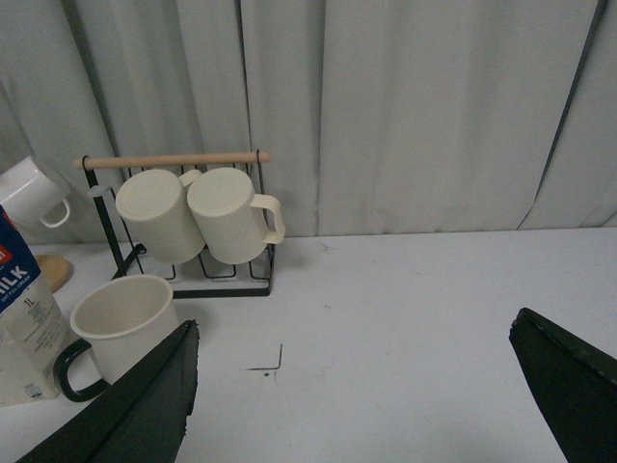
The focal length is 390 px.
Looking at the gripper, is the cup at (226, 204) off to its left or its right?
Left

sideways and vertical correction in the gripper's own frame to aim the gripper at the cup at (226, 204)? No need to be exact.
10 centimetres left / 11 centimetres down

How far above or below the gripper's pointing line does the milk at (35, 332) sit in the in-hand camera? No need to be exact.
19 centimetres down

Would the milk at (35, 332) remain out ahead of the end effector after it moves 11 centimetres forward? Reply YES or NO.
YES

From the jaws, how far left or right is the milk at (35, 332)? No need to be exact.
27 centimetres left

